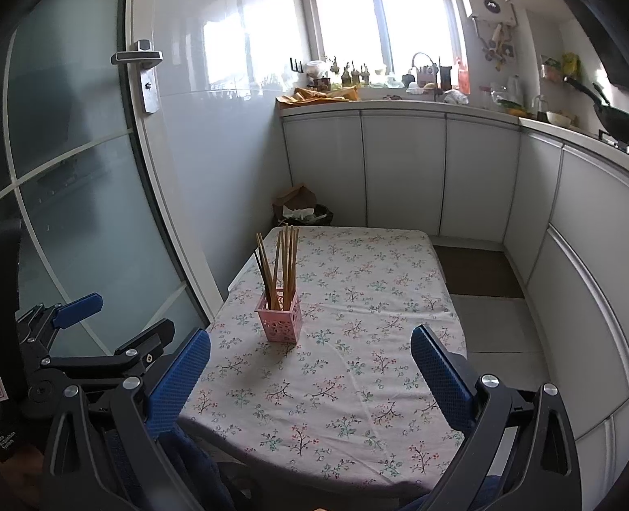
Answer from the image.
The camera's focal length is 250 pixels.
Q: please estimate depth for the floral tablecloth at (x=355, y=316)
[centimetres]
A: 56.9 cm
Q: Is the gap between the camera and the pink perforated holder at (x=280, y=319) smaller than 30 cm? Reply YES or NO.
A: NO
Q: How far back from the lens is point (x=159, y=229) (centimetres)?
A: 45.5 cm
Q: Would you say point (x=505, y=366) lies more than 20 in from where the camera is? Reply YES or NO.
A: YES
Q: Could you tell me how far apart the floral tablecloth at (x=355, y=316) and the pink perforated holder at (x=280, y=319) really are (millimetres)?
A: 186 mm
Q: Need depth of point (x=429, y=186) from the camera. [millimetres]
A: 1102 mm
